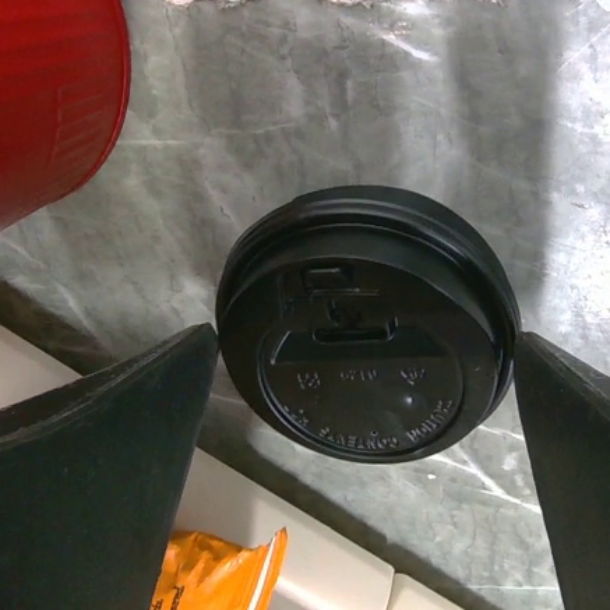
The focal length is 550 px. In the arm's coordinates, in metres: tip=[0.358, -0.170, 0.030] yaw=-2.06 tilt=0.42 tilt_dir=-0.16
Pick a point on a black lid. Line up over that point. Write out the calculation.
Black lid: at (369, 316)
Going straight down, the gripper lands at: (363, 343)
Offset right in the image ≈ 0.003 m
Offset up in the image ≈ 0.014 m
Image right, in the arm's axes = (cos(yaw), sin(yaw)) = (cos(-2.06), sin(-2.06)) = (-0.470, -0.883)
Image up, in the arm's axes = (-sin(yaw), cos(yaw)) = (0.883, -0.470)
Move = offset right × image right + offset up × image up = 0.003 × (-0.470, -0.883) + 0.014 × (0.883, -0.470) = (0.011, -0.009) m
Target = tip + move = (0.358, -0.170) + (0.011, -0.009) = (0.369, -0.179) m
Distance to move = √(0.011² + (-0.009)²) = 0.014 m
Lined up to begin with (within 0.02 m)? 0.014 < 0.02, so yes
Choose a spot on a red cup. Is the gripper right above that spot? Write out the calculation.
Red cup: at (34, 43)
Going straight down, the gripper lands at: (363, 343)
Offset right in the image ≈ -0.063 m
Offset up in the image ≈ 0.076 m
Image right, in the arm's axes = (cos(yaw), sin(yaw)) = (cos(-2.06), sin(-2.06)) = (-0.470, -0.883)
Image up, in the arm's axes = (-sin(yaw), cos(yaw)) = (0.883, -0.470)
Move = offset right × image right + offset up × image up = -0.063 × (-0.470, -0.883) + 0.076 × (0.883, -0.470) = (0.097, 0.020) m
Target = tip + move = (0.358, -0.170) + (0.097, 0.020) = (0.455, -0.150) m
Distance to move = √(0.097² + 0.020²) = 0.099 m
Lined up (within 0.02 m)? 0.099 ≥ 0.02, so no
